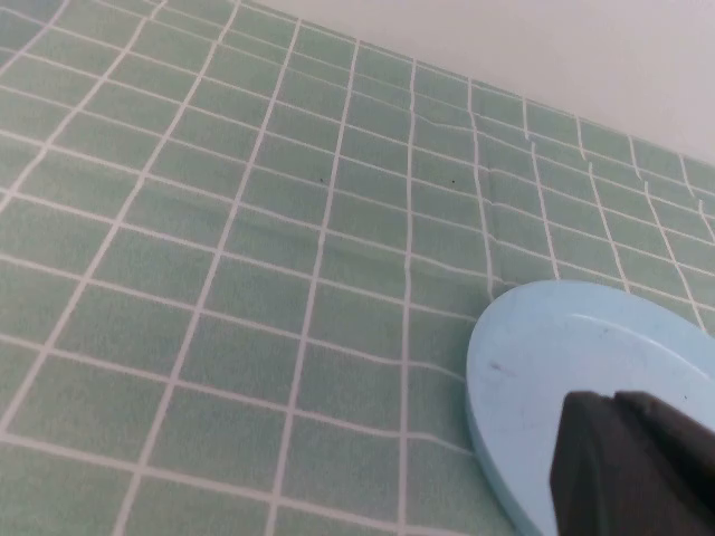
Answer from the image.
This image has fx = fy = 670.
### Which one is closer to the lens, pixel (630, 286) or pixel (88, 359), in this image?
pixel (88, 359)

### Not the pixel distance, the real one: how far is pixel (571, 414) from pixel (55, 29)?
about 42.3 centimetres

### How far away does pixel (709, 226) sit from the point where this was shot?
about 45.6 centimetres

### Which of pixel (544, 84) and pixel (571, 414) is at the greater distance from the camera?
pixel (544, 84)

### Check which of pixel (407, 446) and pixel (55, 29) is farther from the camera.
pixel (55, 29)

